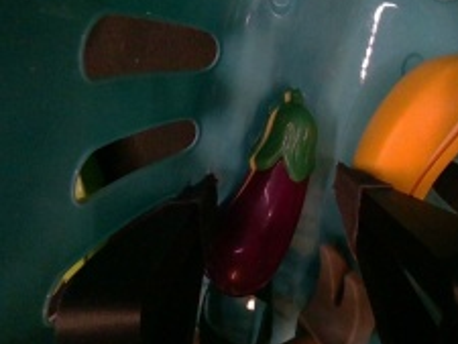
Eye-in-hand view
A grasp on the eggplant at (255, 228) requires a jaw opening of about 3 centimeters.
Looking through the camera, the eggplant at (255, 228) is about 14 centimeters away.
